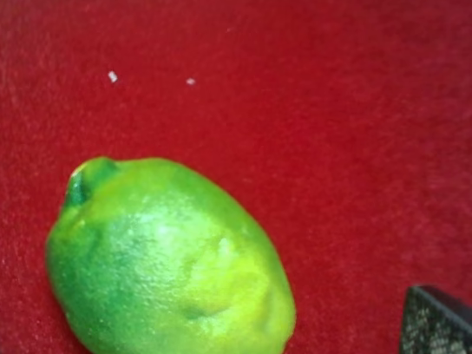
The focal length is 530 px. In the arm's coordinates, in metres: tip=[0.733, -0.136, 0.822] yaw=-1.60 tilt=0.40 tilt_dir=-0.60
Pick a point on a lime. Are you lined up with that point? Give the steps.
Lime: pixel (169, 277)
Spot straight below the gripper: (192, 304)
Gap right in the picture ~ -0.006 m
Gap up in the picture ~ 0.008 m
Picture right, in the arm's axes = (cos(yaw), sin(yaw)) = (cos(-1.60), sin(-1.60)) = (-0.029, -1.000)
Picture up, in the arm's axes = (-sin(yaw), cos(yaw)) = (1.000, -0.029)
Move = gap right * picture right + gap up * picture up = -0.006 * (-0.029, -1.000) + 0.008 * (1.000, -0.029) = (0.008, 0.006) m
Goal = tip + move = (0.733, -0.136) + (0.008, 0.006) = (0.741, -0.130) m
Length of the move = sqrt(0.008**2 + 0.006**2) = 0.010 m
Lined up (within 0.02 m)? 0.010 < 0.02, so yes
